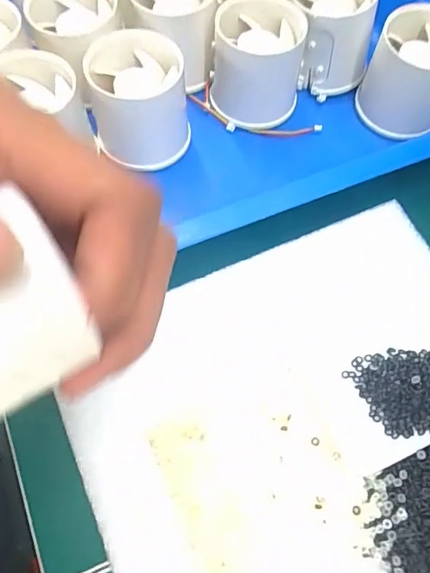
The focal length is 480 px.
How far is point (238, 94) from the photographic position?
29.7 centimetres

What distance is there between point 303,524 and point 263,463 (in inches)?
1.12

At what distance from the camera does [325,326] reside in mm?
216

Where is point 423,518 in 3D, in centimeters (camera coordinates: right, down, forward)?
(8.4, 9.3, 18.5)

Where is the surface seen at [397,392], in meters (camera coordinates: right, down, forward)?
(0.076, 0.045, 0.195)

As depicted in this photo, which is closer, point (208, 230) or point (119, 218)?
point (119, 218)

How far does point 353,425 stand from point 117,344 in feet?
0.368

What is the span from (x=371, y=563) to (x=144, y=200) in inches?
6.64

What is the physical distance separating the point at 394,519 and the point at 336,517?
0.076 feet

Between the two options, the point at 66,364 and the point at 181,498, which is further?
the point at 181,498

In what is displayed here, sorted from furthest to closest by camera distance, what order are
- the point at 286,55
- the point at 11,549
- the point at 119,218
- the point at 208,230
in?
the point at 11,549, the point at 286,55, the point at 208,230, the point at 119,218

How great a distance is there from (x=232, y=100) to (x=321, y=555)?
0.841ft

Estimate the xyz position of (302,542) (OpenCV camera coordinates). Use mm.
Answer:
(35, 103, 186)

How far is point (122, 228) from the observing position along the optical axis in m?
0.119

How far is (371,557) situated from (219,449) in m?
0.075

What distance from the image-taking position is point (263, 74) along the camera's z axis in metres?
0.275

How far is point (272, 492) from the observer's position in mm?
197

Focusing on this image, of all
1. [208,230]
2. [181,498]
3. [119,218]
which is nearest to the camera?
[119,218]

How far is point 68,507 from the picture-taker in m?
0.208

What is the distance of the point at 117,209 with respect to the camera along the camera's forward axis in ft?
0.385

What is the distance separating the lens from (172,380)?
208mm

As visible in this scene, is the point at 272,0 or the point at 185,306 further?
the point at 272,0

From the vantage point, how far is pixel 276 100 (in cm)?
31.1
